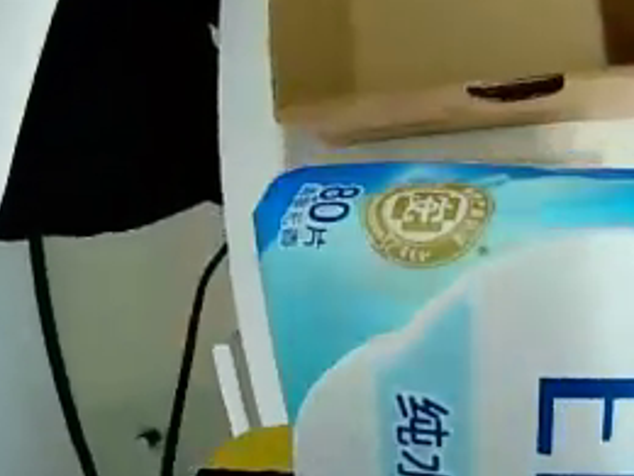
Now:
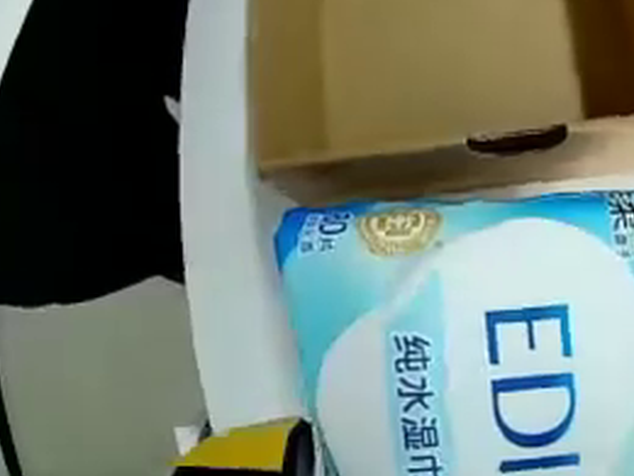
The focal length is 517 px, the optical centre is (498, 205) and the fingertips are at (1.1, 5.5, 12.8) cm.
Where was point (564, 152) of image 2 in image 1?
[568, 104]
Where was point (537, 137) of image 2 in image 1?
[535, 85]
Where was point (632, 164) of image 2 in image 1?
out of view
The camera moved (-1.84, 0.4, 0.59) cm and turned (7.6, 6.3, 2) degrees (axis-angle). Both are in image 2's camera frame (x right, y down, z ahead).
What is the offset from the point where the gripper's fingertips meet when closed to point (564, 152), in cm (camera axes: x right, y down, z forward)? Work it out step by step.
In image 1: (568, 104)
Lens distortion: small
Corrected for the turn = (568, 104) rotated by (-7.6, -6.3, -2) degrees = (508, 173)
Parallax in x = 508 - 564 = -56 px
Pixels from centre = 508 - 498 = 10 px
Depth = (focal length * move right - pixels from centre * move ahead) / parallax = (517 * (-1.84) - 10 * 0.59) / (-56) = (-951.28 - 5.9) / (-56) = -957.18 / (-56) = 17.1 cm
Right of the camera = (x - centre x) * depth / focal length = (564 - 498) * 17.1 / 517 = 2.2 cm
Down from the camera = (y - centre y) * depth / focal length = (152 - 205) * 17.1 / 517 = -1.8 cm
From the fingertips = (right, down, depth) - fingertips = (2.2, -1.8, 17.1) - (1.1, 5.5, 12.8) = (1.1, -7.3, 4.3) cm
Between the fingers? no
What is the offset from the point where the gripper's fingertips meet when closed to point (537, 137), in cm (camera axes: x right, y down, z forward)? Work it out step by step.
In image 1: (535, 85)
Lens distortion: small
Corrected for the turn = (535, 85) rotated by (-7.6, -6.3, -2) degrees = (475, 155)
Parallax in x = 475 - 537 = -62 px
Pixels from centre = 475 - 498 = -23 px
Depth = (focal length * move right - pixels from centre * move ahead) / parallax = (517 * (-1.84) - (-23) * 0.59) / (-62) = (-951.28 - (-13.57)) / (-62) = -937.71 / (-62) = 15.1 cm
Right of the camera = (x - centre x) * depth / focal length = (537 - 498) * 15.1 / 517 = 1.1 cm
Down from the camera = (y - centre y) * depth / focal length = (137 - 205) * 15.1 / 517 = -2.0 cm
From the fingertips = (right, down, depth) - fingertips = (1.1, -2.0, 15.1) - (1.1, 5.5, 12.8) = (0.0, -7.5, 2.3) cm
Between the fingers? no
